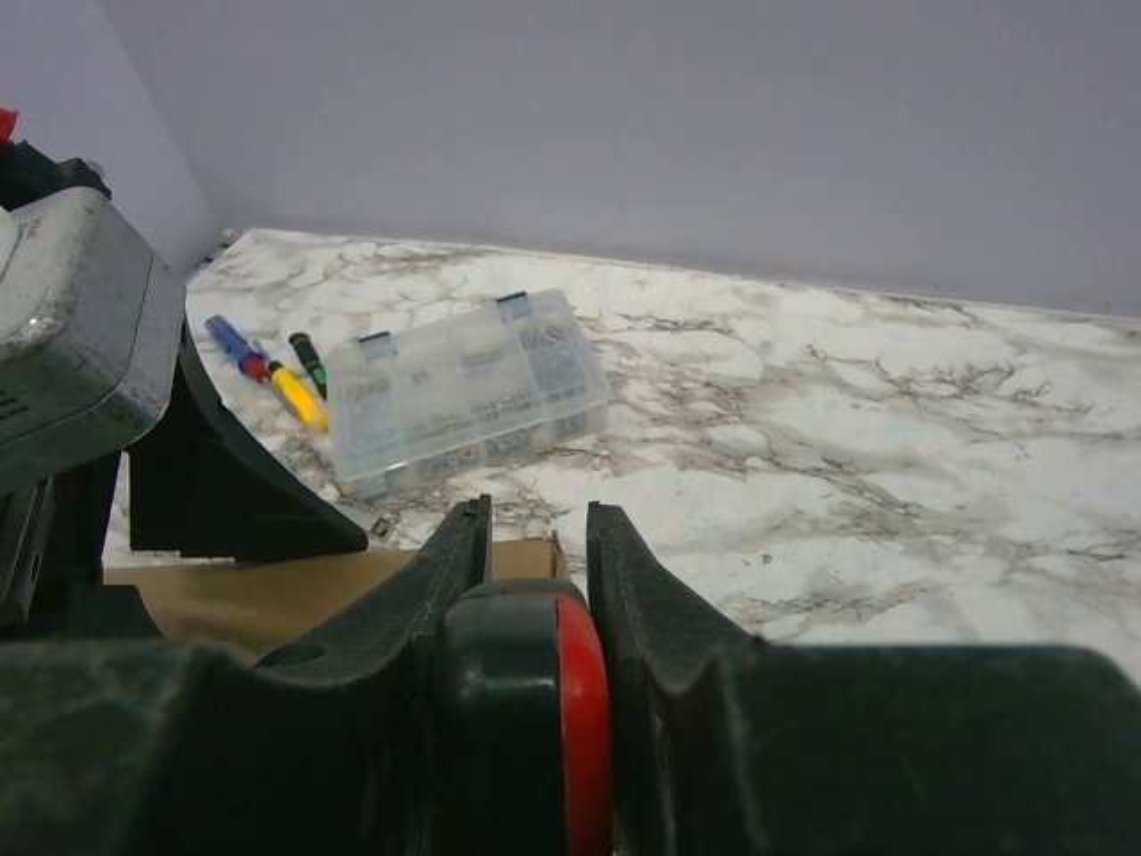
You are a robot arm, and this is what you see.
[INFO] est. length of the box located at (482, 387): 20.2 cm
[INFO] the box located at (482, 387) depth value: 51.8 cm
